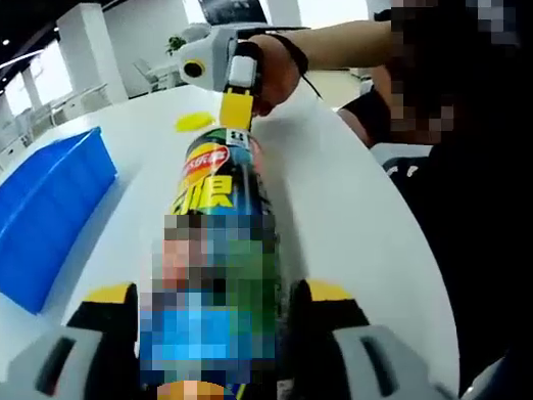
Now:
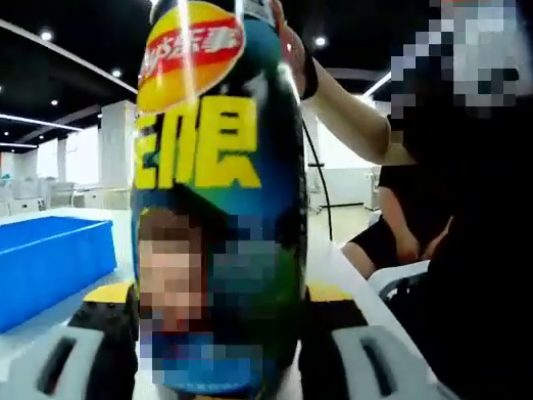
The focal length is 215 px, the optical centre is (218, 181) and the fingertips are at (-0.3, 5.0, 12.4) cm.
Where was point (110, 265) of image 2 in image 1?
[110, 173]
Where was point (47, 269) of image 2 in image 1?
[53, 213]
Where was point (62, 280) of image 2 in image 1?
[71, 215]
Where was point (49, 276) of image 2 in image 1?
[57, 218]
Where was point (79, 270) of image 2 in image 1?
[81, 194]
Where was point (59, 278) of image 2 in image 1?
[67, 214]
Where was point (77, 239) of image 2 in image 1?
[71, 163]
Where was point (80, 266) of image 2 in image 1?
[81, 190]
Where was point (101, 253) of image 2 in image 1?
[97, 165]
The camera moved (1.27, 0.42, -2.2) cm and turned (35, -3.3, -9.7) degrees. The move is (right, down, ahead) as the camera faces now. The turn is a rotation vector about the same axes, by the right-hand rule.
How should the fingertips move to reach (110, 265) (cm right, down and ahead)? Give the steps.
In image 1: (110, 173)
Lens distortion: too large to triangulate
Estimated depth: about 26.2 cm
Right of the camera: about -15.3 cm
Down from the camera: about 11.9 cm
Offset = (right, down, depth) - fingertips = (-15.3, 11.9, 26.2) - (-0.3, 5.0, 12.4) = (-15.0, 6.9, 13.8) cm
Would the fingertips close on that exact spot? no
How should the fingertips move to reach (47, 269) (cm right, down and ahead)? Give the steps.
In image 1: (53, 213)
Lens distortion: too large to triangulate
Estimated depth: about 15.4 cm
Right of the camera: about -17.5 cm
Down from the camera: about 9.0 cm
Offset = (right, down, depth) - fingertips = (-17.5, 9.0, 15.4) - (-0.3, 5.0, 12.4) = (-17.2, 4.0, 3.0) cm
Would the fingertips close on that exact spot? no
